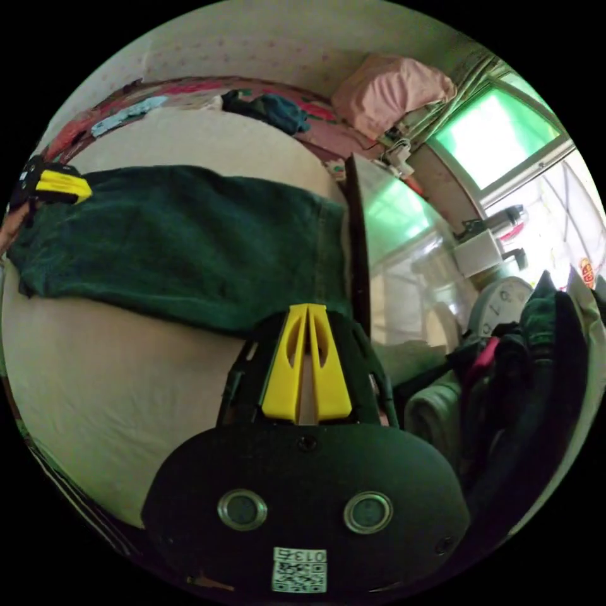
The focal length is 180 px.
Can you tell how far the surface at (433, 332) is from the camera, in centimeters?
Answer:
30 cm.
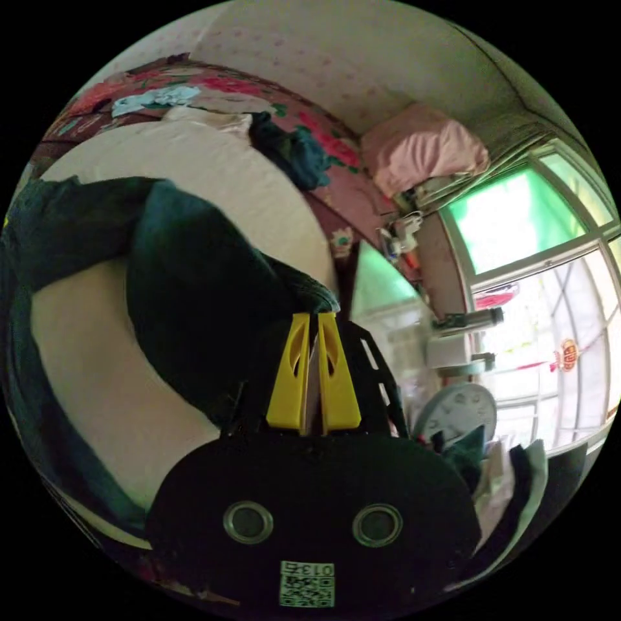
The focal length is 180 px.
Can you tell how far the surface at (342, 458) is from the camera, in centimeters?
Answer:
4 cm.
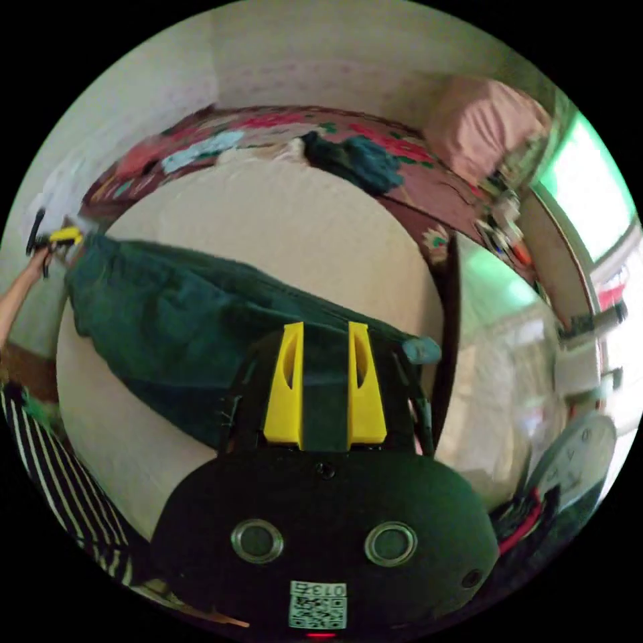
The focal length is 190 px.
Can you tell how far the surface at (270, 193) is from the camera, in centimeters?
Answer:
38 cm.
